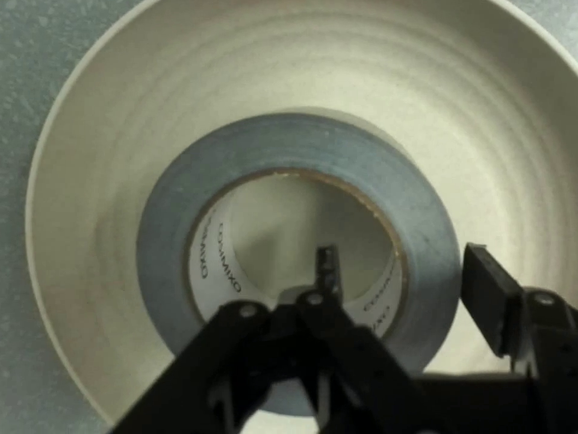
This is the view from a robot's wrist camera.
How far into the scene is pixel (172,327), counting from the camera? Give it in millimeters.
I'd say 166 mm.
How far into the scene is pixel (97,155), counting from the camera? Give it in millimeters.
I'd say 196 mm.
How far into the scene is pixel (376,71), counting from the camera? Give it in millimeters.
I'd say 184 mm.
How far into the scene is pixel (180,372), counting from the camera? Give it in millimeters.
I'd say 97 mm.
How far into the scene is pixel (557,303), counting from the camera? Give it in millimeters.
I'd say 117 mm.
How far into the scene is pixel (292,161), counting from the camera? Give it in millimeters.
I'd say 143 mm.
